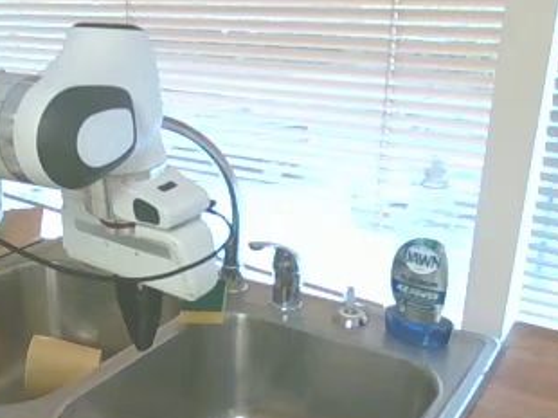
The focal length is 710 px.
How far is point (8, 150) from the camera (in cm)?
58.6
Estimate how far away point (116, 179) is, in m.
0.669
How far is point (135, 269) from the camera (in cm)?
73.4
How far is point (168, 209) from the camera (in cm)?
65.6
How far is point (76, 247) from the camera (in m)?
0.791
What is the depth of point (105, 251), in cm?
75.7
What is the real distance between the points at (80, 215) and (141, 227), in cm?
10.8
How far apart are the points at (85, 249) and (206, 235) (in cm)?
16.2
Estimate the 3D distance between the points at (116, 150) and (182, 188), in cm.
9.7
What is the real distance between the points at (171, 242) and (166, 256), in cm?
3.2
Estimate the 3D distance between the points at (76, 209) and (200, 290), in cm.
17.3
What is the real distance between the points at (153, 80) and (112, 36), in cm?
5.7
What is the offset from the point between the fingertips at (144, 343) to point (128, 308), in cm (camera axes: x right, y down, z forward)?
-1.6, -3.9, -2.6
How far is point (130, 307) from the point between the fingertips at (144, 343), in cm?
5.2
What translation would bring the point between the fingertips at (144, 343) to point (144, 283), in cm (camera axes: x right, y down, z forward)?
0.6, -6.6, -6.5
